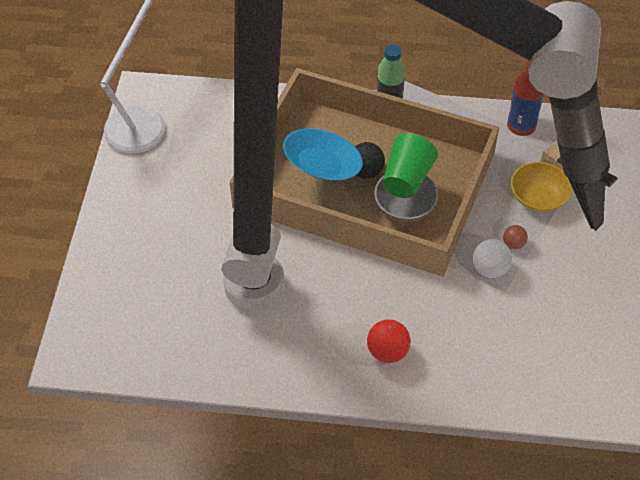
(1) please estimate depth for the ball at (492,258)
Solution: 1.83 m
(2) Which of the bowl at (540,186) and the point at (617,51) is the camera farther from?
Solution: The point at (617,51)
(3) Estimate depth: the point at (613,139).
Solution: 2.07 m
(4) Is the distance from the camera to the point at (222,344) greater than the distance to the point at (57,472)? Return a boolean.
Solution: False
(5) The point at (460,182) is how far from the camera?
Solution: 2.00 m
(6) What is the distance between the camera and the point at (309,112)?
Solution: 2.11 m
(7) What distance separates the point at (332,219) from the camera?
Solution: 1.88 m
